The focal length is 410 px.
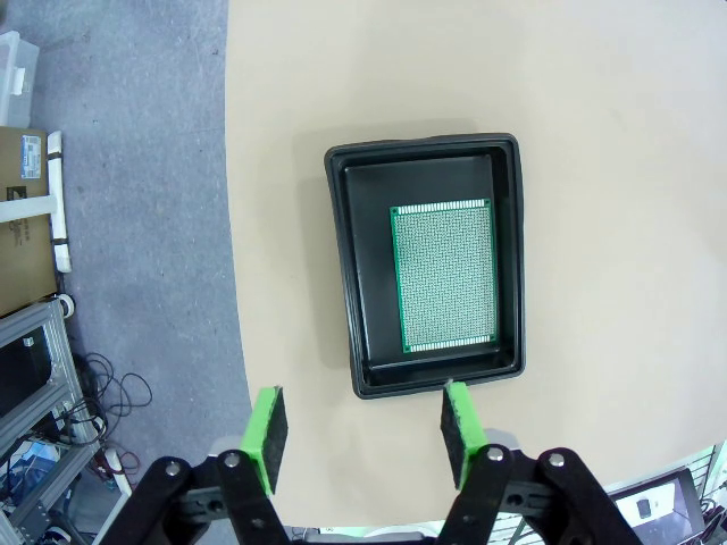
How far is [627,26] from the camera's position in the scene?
0.27m

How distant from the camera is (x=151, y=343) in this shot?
1251mm

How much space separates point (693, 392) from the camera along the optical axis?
367 mm

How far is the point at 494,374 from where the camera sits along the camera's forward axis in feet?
1.03

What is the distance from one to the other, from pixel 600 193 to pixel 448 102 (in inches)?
6.07

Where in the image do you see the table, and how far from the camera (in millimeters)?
(636, 170), 305 millimeters

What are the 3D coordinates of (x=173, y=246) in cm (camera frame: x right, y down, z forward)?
(-59.1, -9.6, 117.5)

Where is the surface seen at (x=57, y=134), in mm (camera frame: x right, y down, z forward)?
(-1022, -478, 1031)

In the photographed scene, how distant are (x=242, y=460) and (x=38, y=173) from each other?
4.774 ft

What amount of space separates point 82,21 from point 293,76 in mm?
1356

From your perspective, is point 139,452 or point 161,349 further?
point 139,452

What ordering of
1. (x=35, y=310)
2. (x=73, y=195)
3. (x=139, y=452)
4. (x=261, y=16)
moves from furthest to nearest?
(x=139, y=452), (x=73, y=195), (x=35, y=310), (x=261, y=16)

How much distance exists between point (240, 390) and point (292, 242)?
1124 mm

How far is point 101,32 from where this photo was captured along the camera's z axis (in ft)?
3.22

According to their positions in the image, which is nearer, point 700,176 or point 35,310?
point 700,176

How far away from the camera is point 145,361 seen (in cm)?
126.7

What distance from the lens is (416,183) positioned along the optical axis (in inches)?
11.82

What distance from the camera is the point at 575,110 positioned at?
0.960ft
